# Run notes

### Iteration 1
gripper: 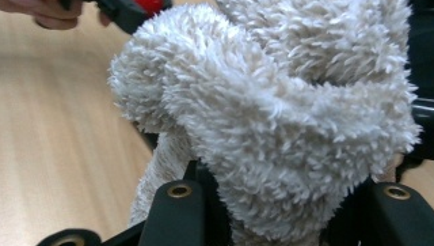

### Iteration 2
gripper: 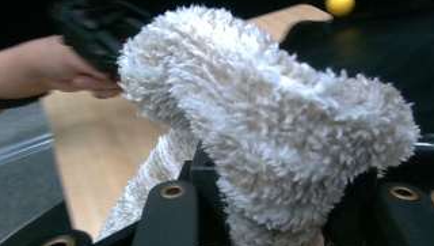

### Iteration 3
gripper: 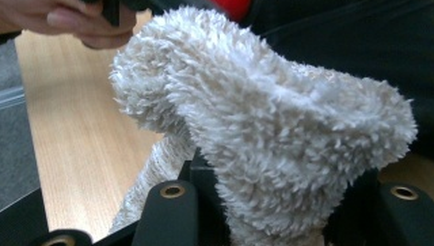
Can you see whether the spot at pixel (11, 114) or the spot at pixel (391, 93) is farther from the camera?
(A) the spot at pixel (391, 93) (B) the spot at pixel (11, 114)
(B) the spot at pixel (11, 114)
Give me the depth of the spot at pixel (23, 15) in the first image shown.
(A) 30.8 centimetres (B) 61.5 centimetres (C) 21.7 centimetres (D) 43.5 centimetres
(D) 43.5 centimetres
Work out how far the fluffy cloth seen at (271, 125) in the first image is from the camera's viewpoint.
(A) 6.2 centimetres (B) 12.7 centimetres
(A) 6.2 centimetres
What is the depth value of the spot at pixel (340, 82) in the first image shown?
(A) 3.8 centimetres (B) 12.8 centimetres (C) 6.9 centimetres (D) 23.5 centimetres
(C) 6.9 centimetres
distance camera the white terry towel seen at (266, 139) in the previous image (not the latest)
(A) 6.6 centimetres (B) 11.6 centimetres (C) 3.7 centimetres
(A) 6.6 centimetres
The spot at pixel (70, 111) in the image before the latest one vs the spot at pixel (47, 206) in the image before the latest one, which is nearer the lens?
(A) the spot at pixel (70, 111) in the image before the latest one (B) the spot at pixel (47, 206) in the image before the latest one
(A) the spot at pixel (70, 111) in the image before the latest one
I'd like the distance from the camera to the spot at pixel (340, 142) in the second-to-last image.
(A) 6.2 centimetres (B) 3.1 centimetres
(A) 6.2 centimetres
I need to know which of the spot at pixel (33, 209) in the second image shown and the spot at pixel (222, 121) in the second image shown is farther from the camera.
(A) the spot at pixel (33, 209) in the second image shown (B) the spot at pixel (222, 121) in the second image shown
(A) the spot at pixel (33, 209) in the second image shown
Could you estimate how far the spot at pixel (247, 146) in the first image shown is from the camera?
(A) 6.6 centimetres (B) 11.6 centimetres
(A) 6.6 centimetres
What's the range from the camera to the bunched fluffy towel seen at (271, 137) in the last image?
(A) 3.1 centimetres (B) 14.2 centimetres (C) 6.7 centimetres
(C) 6.7 centimetres
